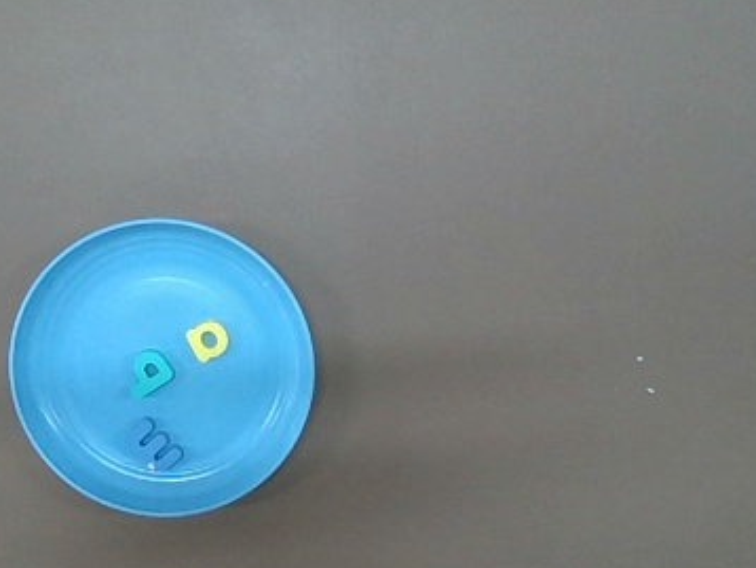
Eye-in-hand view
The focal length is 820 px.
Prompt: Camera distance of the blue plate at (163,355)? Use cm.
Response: The blue plate at (163,355) lies at roughly 54.7 cm from the camera.

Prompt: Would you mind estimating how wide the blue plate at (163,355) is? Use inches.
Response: The physical width of the blue plate at (163,355) comes out to 7.7 in.

